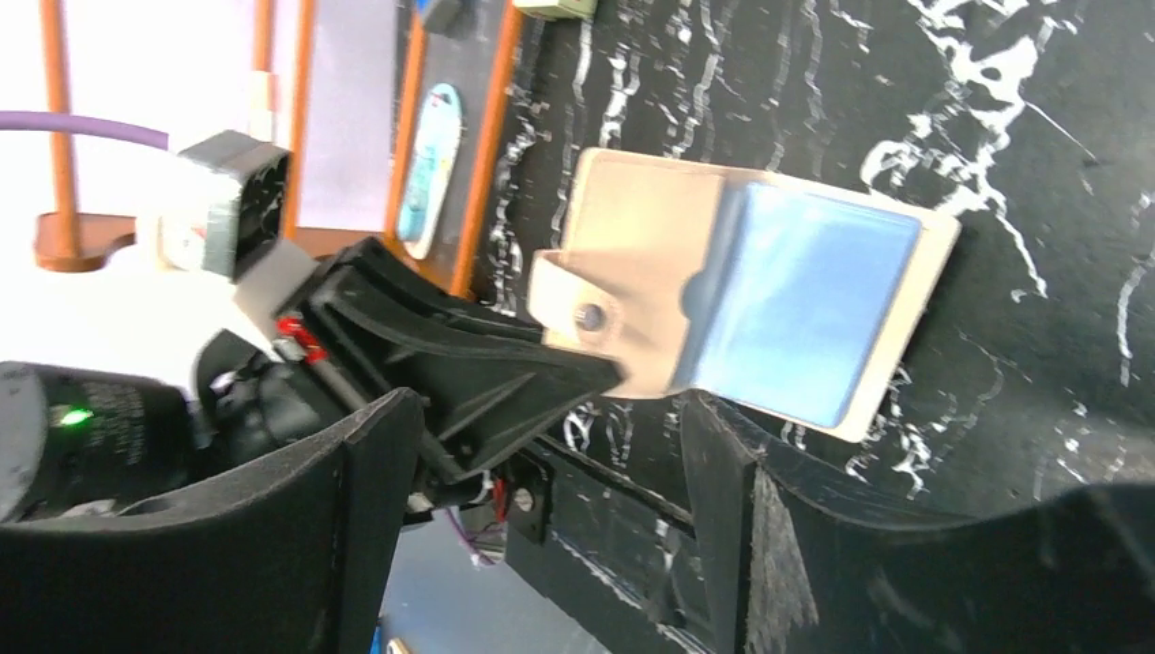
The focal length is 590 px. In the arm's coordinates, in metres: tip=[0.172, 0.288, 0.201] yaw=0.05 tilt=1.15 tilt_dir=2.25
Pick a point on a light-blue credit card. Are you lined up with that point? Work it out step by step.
Light-blue credit card: pixel (805, 307)
Spot straight below the gripper: (861, 364)
Offset right in the image ≈ -0.014 m
Offset up in the image ≈ 0.025 m
Image right, in the arm's axes = (cos(yaw), sin(yaw)) = (cos(0.05), sin(0.05)) = (0.999, 0.050)
Image up, in the arm's axes = (-sin(yaw), cos(yaw)) = (-0.050, 0.999)
Move = offset right * image right + offset up * image up = -0.014 * (0.999, 0.050) + 0.025 * (-0.050, 0.999) = (-0.015, 0.024) m
Goal = tip + move = (0.172, 0.288) + (-0.015, 0.024) = (0.157, 0.312) m
Distance to move = sqrt((-0.015)^2 + 0.024^2) = 0.028 m
Lined up (within 0.02 m)? 0.028 >= 0.02, so no
